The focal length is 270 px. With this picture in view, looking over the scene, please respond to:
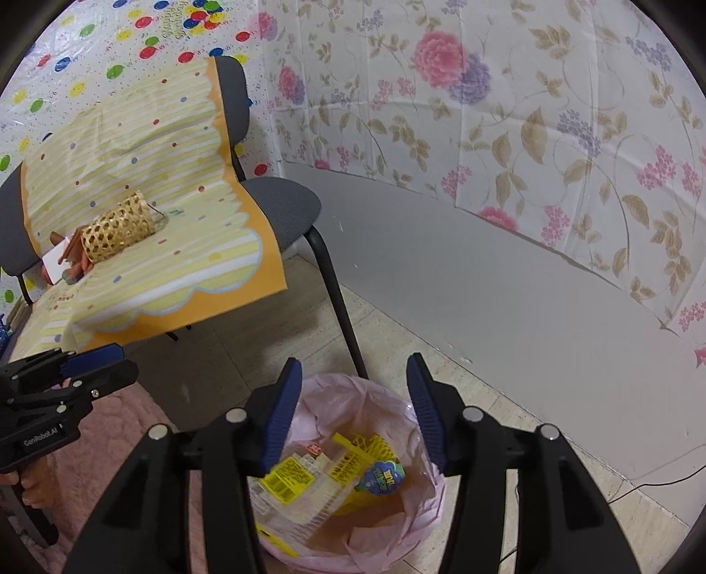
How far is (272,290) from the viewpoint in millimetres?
314

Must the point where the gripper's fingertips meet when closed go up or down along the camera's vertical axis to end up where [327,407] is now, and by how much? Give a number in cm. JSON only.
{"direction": "down", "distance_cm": 12.7}

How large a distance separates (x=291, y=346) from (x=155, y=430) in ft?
2.40

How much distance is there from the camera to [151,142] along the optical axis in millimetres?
397

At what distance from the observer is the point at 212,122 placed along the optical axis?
1.477 feet

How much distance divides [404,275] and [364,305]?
0.784ft

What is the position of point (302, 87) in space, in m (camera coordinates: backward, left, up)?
(-0.564, 0.133, 0.570)

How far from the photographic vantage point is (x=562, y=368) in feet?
1.34

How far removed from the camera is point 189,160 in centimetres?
47.2

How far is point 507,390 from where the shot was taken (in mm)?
566

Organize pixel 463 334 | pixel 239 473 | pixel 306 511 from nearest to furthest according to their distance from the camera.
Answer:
pixel 239 473
pixel 306 511
pixel 463 334

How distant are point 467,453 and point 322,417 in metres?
0.36

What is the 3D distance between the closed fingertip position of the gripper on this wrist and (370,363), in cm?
60.4

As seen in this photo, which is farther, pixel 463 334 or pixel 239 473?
pixel 463 334

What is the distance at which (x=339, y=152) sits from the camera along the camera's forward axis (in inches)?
24.26

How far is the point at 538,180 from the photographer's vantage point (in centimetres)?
30.8

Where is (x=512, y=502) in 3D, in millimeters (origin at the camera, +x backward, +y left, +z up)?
(-401, -360, -459)

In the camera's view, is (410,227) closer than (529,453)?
No

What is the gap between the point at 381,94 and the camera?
42.6 centimetres

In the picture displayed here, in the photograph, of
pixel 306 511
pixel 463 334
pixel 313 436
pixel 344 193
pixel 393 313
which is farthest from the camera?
pixel 393 313

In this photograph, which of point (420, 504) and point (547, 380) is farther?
point (547, 380)

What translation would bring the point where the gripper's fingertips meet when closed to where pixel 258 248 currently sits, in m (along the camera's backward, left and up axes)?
(-0.166, 0.108, 0.094)

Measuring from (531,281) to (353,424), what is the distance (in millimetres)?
387

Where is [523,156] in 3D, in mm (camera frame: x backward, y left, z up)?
(-304, -255, 211)

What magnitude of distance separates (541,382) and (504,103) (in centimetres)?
54.0

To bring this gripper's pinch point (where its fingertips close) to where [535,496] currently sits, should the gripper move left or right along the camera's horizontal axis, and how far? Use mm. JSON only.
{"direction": "right", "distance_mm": 48}

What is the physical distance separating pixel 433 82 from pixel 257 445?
51.6 cm
